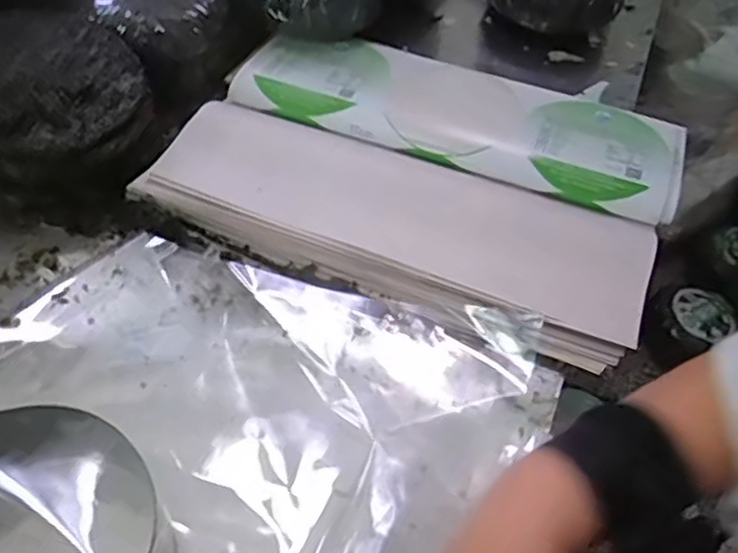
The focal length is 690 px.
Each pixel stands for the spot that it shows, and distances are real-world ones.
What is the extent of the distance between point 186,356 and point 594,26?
2.401 feet

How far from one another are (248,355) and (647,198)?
45.3cm

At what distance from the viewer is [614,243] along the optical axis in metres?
0.724

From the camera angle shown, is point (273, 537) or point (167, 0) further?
point (167, 0)

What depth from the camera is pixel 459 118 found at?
82.7 cm

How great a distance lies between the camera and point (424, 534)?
0.536m

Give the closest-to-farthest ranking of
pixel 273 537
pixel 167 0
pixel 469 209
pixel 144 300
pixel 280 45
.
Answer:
pixel 273 537
pixel 144 300
pixel 469 209
pixel 167 0
pixel 280 45

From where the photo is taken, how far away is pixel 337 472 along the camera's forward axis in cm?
55.0

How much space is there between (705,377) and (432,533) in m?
0.247

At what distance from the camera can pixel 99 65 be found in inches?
29.32

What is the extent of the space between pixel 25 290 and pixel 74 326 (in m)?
0.102

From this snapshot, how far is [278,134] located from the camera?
79.5 cm

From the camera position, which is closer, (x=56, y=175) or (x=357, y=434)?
(x=357, y=434)

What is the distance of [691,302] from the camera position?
1453 mm

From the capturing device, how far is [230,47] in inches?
35.94

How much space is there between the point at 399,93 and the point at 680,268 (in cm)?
98.6

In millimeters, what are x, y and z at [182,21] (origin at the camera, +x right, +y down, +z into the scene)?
(-223, -304, 825)

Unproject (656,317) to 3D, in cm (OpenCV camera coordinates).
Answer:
(61.7, 8.8, 148.8)

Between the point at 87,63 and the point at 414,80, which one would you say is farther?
the point at 414,80

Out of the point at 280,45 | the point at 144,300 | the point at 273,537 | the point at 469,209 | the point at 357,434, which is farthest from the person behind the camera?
the point at 280,45

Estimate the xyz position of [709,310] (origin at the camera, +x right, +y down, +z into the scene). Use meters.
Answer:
(0.704, 0.070, 1.431)

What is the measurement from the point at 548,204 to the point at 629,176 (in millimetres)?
97

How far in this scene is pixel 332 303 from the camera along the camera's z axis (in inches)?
25.76
